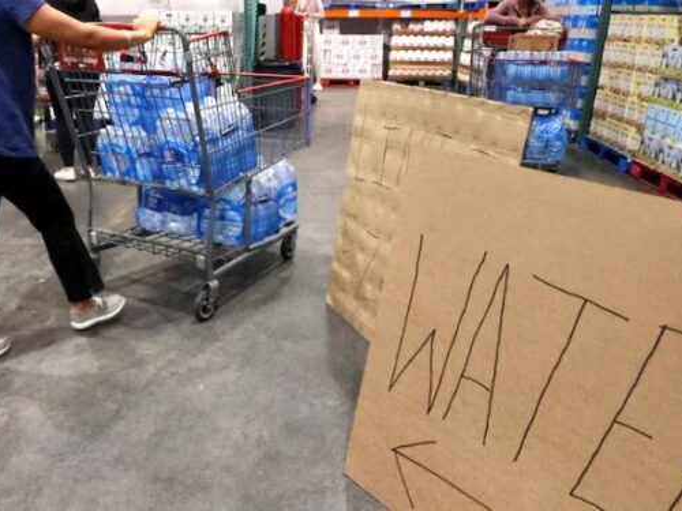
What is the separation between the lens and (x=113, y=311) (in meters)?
2.60

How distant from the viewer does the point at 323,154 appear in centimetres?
560

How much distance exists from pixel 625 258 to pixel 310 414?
125cm

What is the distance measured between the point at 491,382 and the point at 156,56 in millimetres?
2886

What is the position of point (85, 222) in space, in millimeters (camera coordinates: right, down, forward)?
(-1675, -215, 3797)

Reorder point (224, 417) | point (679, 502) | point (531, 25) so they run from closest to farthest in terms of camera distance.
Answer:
1. point (679, 502)
2. point (224, 417)
3. point (531, 25)

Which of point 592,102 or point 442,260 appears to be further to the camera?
point 592,102

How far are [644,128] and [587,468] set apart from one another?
14.8 ft

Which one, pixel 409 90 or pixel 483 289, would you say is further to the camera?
pixel 409 90

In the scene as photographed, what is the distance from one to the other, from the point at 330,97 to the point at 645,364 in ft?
27.7

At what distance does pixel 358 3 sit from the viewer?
31.3ft

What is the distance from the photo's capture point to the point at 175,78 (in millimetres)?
2367

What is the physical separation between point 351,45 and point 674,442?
9686 millimetres

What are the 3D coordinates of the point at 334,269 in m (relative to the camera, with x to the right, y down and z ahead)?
(-0.03, 0.06, 2.64)

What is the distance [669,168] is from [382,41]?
20.9 ft

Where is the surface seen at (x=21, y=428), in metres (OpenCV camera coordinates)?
(-1.07, 0.58, 1.95)

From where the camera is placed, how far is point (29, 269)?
10.3 ft

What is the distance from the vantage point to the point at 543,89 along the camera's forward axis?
447 centimetres

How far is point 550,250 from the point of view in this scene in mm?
1192

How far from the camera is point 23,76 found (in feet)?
6.58

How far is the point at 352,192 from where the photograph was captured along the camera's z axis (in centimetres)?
241

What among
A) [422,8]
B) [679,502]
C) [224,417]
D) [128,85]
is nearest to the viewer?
[679,502]
